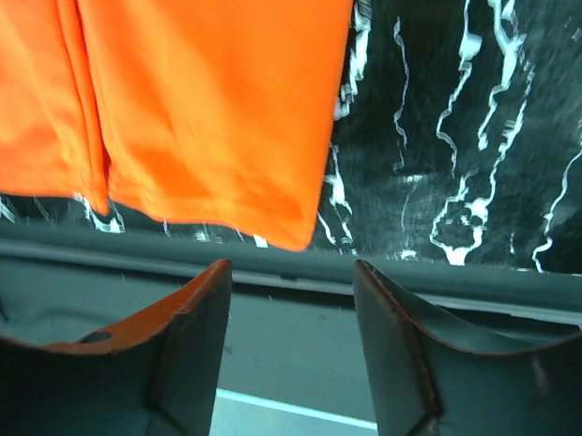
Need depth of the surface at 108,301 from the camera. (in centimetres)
28.7 cm.

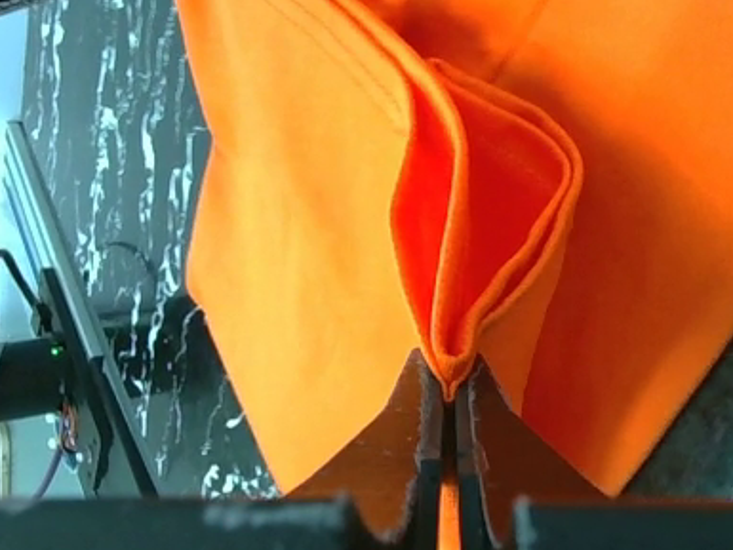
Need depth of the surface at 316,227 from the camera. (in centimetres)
26.6 cm.

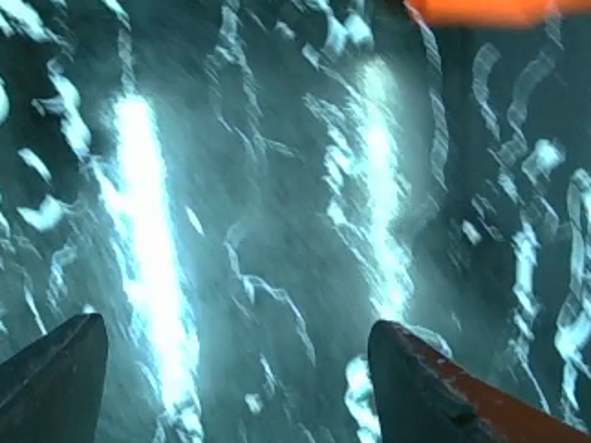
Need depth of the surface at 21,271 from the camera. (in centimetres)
27.8 cm.

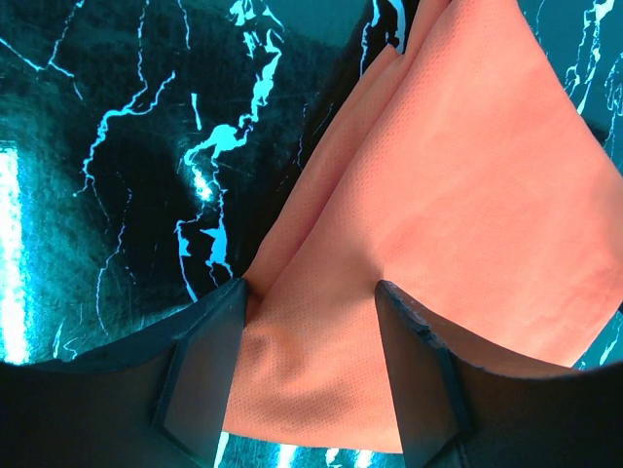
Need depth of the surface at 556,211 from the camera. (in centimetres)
20.1 cm.

